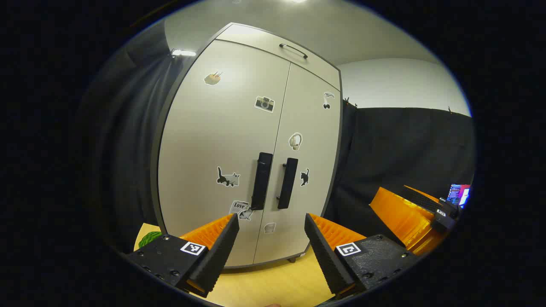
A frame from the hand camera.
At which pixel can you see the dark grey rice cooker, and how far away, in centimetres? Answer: Not in view.
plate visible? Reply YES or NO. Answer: NO.
What distance is pixel [191, 150] from the camera at in centimetres? No need to be exact. Answer: 23cm.
What depth would a depth sensor at the camera report for pixel [386, 115] in centimetres? No need to be exact. Answer: 66cm.
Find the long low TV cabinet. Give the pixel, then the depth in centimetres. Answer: No long low TV cabinet visible.
